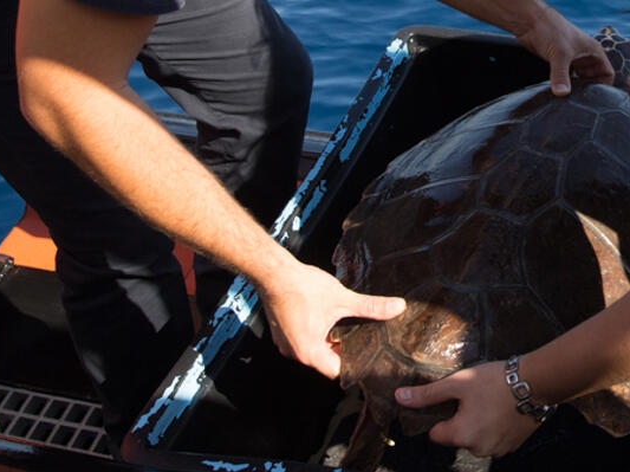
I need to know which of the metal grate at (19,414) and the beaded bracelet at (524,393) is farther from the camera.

the metal grate

